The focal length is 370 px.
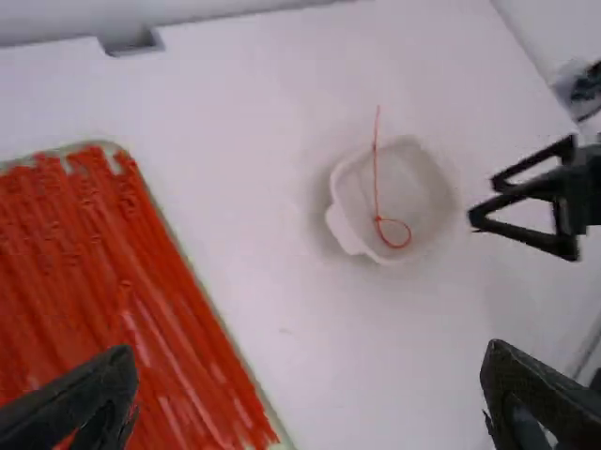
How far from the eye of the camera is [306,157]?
18.11 inches

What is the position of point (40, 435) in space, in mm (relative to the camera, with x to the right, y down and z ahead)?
(-45, 35, 62)

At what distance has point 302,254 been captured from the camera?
0.41 m

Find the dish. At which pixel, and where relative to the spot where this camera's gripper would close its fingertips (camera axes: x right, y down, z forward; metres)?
[350, 226], offset (0.046, -0.037, 0.308)

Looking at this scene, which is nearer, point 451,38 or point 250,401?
point 250,401

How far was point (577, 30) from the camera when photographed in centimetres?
74.3

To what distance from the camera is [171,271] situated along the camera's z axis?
340mm

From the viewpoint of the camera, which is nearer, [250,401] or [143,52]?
[250,401]

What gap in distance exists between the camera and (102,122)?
1.202 feet

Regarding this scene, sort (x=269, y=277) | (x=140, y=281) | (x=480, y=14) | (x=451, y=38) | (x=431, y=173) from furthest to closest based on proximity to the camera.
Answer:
(x=480, y=14), (x=451, y=38), (x=431, y=173), (x=269, y=277), (x=140, y=281)

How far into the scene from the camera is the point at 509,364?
8.1 cm

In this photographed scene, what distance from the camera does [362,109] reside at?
531 millimetres

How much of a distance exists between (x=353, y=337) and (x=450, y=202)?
0.23m

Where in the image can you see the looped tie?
(390, 230)

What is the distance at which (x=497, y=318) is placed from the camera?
51.1cm

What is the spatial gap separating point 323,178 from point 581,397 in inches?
16.08

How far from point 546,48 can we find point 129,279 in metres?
0.94

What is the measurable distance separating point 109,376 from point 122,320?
10.23 inches

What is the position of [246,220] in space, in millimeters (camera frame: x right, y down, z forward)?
(-67, -8, 398)
